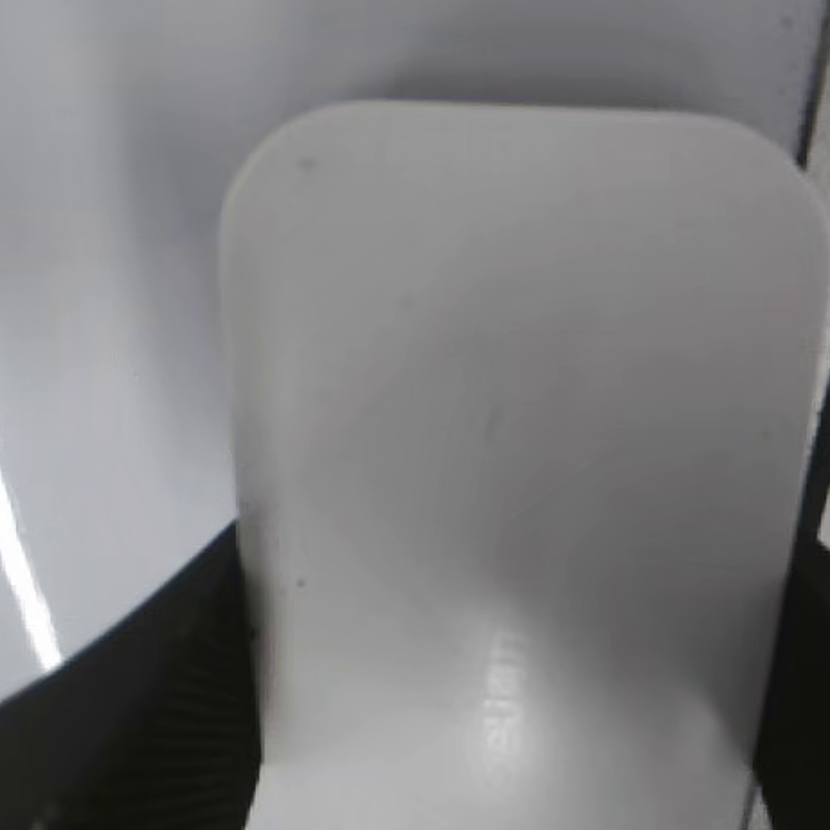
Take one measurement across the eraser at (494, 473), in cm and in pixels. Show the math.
Real span ≈ 6.0 cm
Edge pixels: (236, 473), (803, 473)
Apparent span = 803 - 236 = 567 px
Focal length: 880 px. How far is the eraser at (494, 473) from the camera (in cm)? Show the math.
Distance = focal length * real span / apparent span = 880 * 6.0 / 567 = 9.3 cm
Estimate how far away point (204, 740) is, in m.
0.085
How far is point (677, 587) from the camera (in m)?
0.095
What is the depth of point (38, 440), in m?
0.136
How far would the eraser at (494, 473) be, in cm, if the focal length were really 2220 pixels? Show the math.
Distance = focal length * real span / apparent span = 2220 * 6.0 / 567 = 23.5 cm
